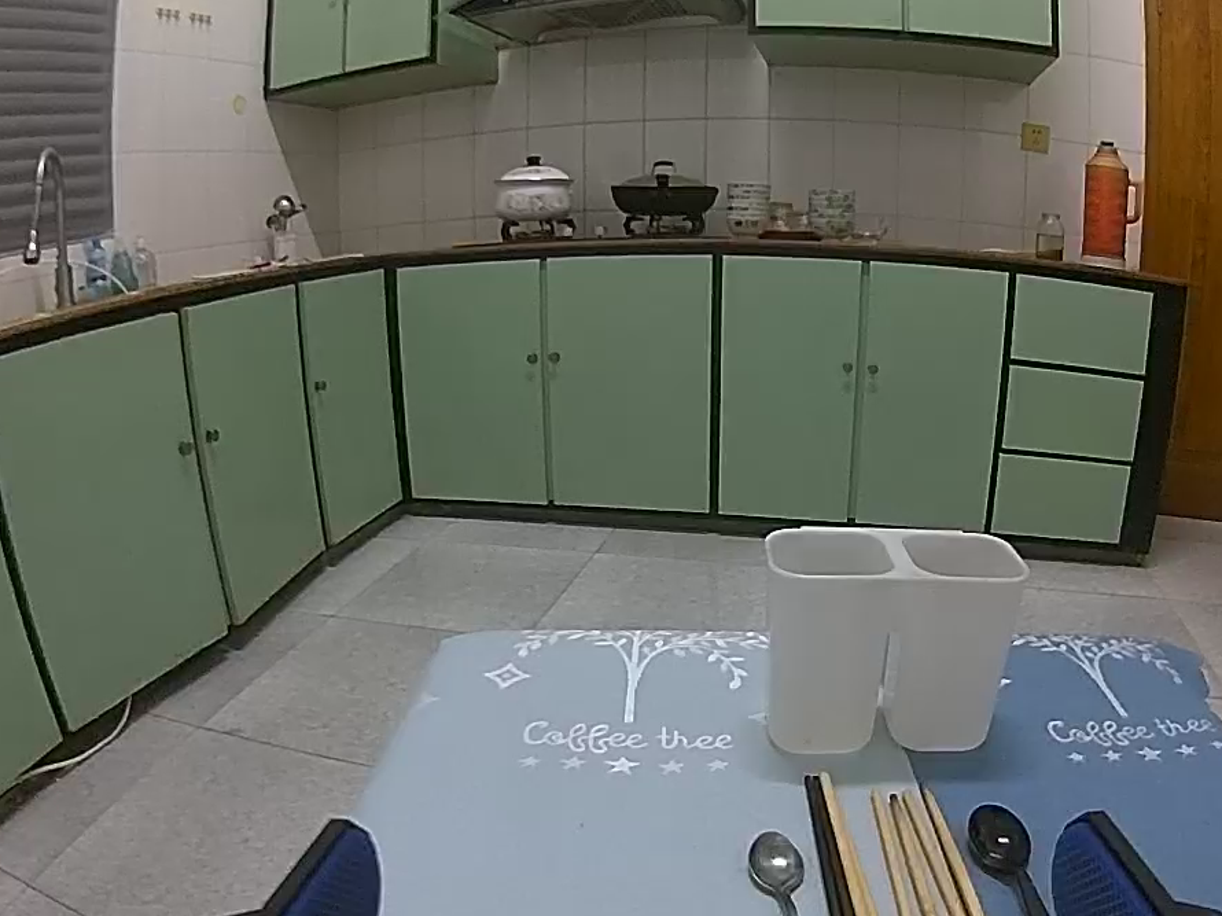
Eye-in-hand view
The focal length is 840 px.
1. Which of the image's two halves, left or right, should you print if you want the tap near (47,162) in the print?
left
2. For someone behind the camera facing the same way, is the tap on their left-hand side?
yes
